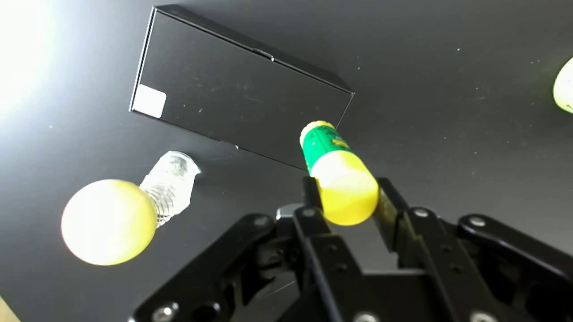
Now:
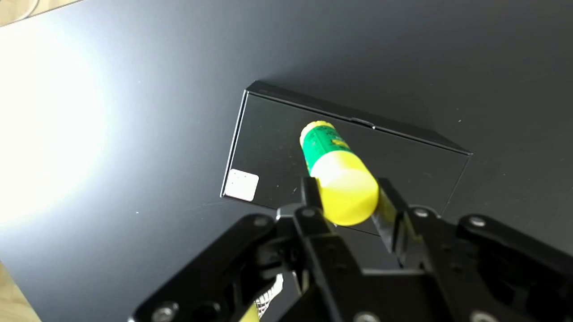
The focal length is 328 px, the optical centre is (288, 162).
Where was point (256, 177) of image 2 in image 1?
[163, 95]
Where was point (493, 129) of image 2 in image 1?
[385, 79]
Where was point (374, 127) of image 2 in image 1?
[273, 59]
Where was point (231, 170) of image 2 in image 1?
[139, 85]
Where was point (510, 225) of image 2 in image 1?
[393, 164]
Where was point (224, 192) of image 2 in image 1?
[132, 107]
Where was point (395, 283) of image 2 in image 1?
on the gripper
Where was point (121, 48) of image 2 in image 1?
out of view
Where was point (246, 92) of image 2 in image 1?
[154, 9]
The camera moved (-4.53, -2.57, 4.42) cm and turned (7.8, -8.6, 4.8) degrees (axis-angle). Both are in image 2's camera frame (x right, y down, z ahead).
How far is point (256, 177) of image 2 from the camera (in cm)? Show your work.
In image 1: (163, 95)
Lens distortion: small
With the camera's turn undone = (163, 95) rotated by (-7.8, 8.6, -4.8) degrees = (215, 150)
Disparity in x = 215 - 256 = -41 px
Pixels from centre = 215 - 288 = -73 px
Depth = (focal length * move right - pixels from centre * move ahead) / disparity = (328 * (-4.53) - (-73) * 4.42) / (-41) = (-1485.84 - (-322.66)) / (-41) = -1163.18 / (-41) = 28.4 cm
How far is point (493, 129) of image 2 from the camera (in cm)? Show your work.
In image 1: (385, 79)
Lens distortion: small
With the camera's turn undone = (385, 79) rotated by (-7.8, 8.6, -4.8) degrees = (432, 112)
Disparity in x = 432 - 493 = -61 px
Pixels from centre = 432 - 288 = 144 px
Depth = (focal length * move right - pixels from centre * move ahead) / disparity = (328 * (-4.53) - 144 * 4.42) / (-61) = (-1485.84 - 636.48) / (-61) = -2122.32 / (-61) = 34.8 cm
